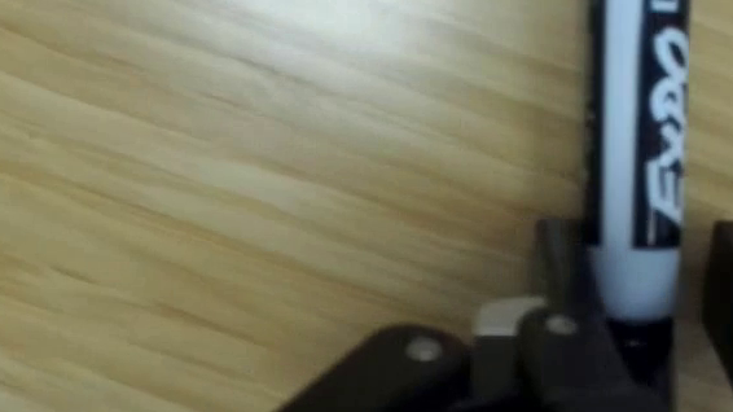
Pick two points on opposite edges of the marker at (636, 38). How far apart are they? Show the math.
Real size ≈ 1.5 cm
Edge pixels: (591, 36), (688, 41)
Size in pixels = √((688 - 591)² + (41 - 36)²) = 97 px
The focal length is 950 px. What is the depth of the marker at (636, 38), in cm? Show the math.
Depth = focal length · real size / size in pixels = 950 · 1.5 / 97 = 14.7 cm
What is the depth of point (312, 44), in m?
0.16
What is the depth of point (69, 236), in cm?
16.7
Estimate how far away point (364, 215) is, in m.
0.17
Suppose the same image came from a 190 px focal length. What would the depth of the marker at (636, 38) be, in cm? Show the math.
Depth = focal length · real size / size in pixels = 190 · 1.5 / 97 = 2.9 cm
